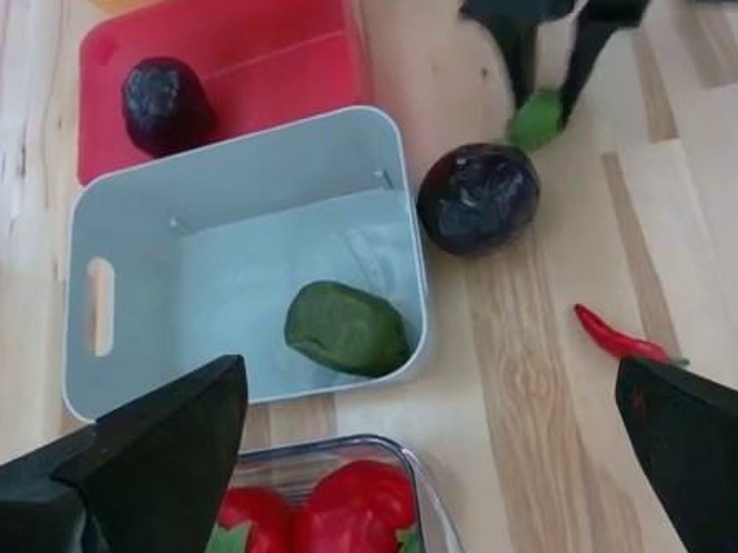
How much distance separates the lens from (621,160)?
0.308 m

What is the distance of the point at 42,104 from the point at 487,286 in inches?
15.97

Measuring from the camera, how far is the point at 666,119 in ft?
1.005

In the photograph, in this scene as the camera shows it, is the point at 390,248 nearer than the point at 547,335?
No

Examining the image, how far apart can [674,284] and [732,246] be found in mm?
36

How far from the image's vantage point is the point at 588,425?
0.905 feet

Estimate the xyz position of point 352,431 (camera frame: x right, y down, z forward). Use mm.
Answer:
(-9, 91, 312)

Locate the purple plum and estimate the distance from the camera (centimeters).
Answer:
(477, 197), 26.8 centimeters

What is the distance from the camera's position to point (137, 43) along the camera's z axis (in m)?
0.377

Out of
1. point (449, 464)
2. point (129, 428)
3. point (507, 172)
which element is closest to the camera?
point (129, 428)

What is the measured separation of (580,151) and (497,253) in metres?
0.079

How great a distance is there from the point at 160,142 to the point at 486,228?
0.228 meters

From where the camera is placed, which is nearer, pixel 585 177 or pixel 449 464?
pixel 449 464

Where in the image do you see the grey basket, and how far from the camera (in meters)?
(246,250), 0.361 meters

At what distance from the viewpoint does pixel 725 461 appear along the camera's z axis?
7.5 centimetres

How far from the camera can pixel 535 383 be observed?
0.289 meters

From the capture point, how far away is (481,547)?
0.275 metres

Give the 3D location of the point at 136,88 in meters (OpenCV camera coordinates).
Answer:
(-0.151, -0.122, 0.353)

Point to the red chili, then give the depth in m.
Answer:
(618, 335), 0.275 m

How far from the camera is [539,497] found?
0.273 metres
